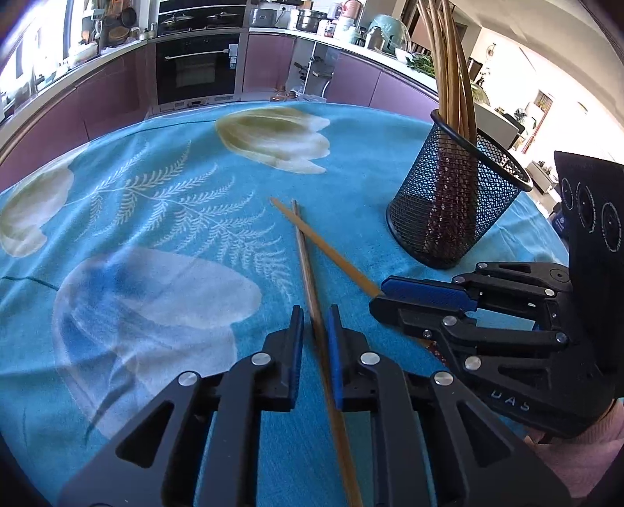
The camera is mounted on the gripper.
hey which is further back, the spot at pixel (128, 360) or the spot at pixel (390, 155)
The spot at pixel (390, 155).
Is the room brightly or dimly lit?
Brightly lit
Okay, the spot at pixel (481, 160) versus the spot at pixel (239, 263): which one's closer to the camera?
The spot at pixel (481, 160).
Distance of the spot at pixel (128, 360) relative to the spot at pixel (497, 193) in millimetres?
237 mm.
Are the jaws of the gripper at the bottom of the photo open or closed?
They are open, with a gap between the two jaws.
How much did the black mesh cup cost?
I can't tell the cup's price from the photo.
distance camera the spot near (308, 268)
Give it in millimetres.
150 mm.
